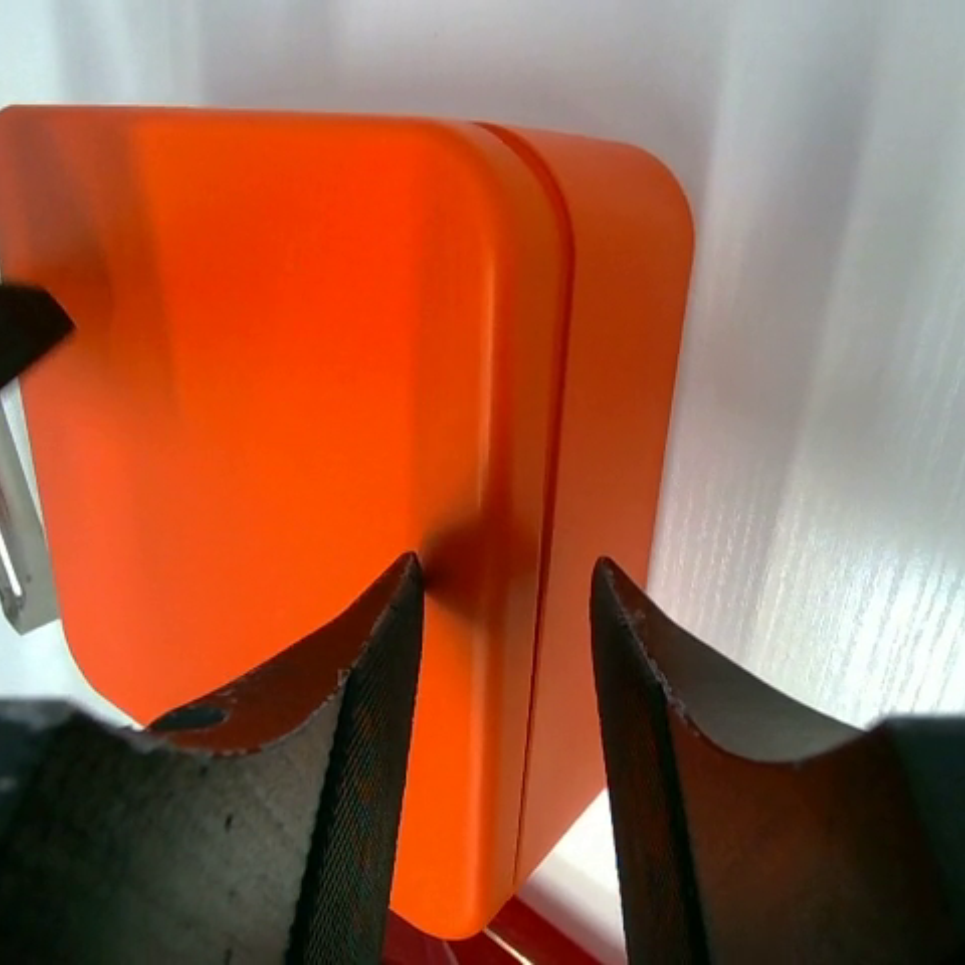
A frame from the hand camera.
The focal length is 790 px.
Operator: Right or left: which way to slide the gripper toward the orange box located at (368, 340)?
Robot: left
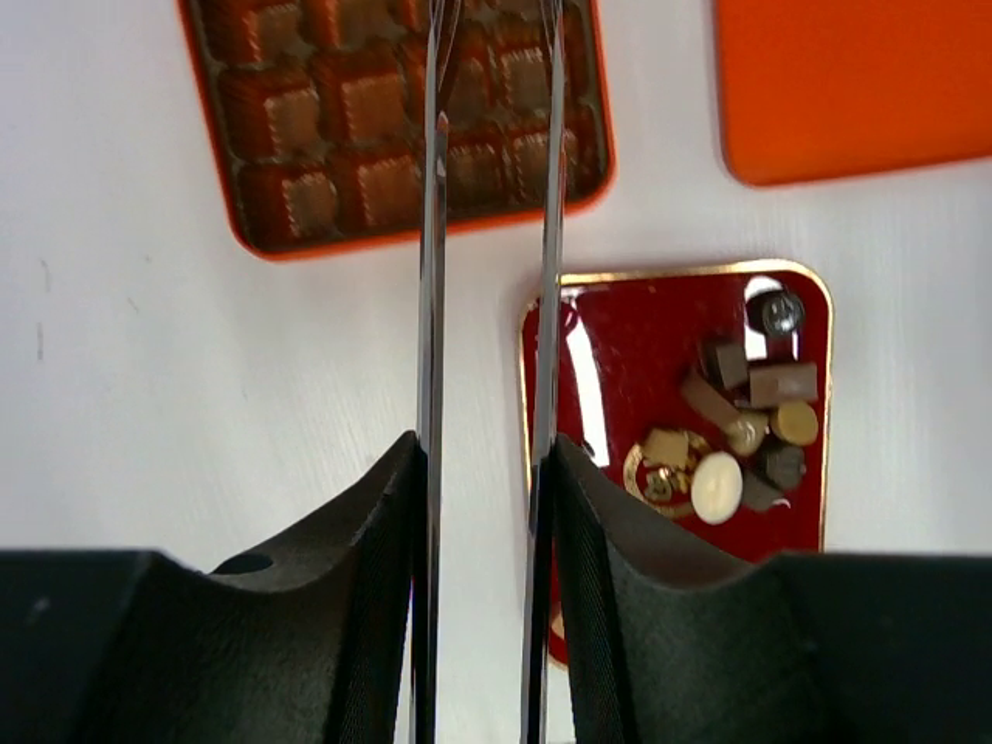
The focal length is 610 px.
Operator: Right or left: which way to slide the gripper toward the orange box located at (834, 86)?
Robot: right
